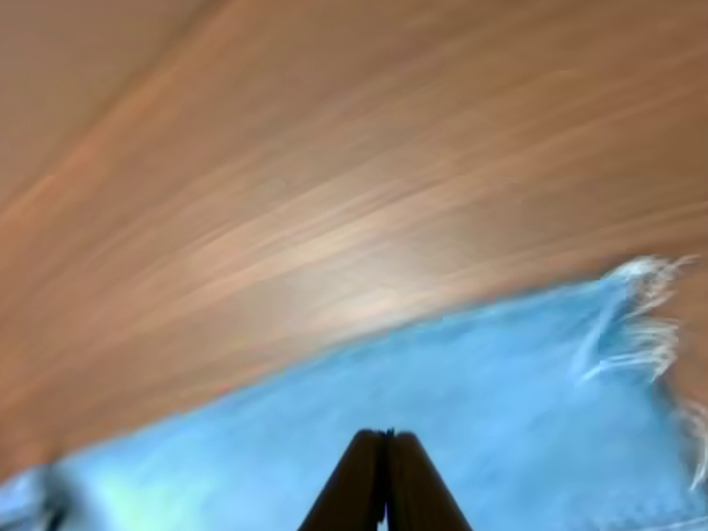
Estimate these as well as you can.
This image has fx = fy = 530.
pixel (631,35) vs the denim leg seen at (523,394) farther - the denim leg seen at (523,394)
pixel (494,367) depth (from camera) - 241 millimeters
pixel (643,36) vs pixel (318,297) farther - pixel (318,297)
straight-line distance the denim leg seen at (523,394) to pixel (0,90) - 375 millimeters
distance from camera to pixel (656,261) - 195 millimeters
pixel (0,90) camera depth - 360 millimeters
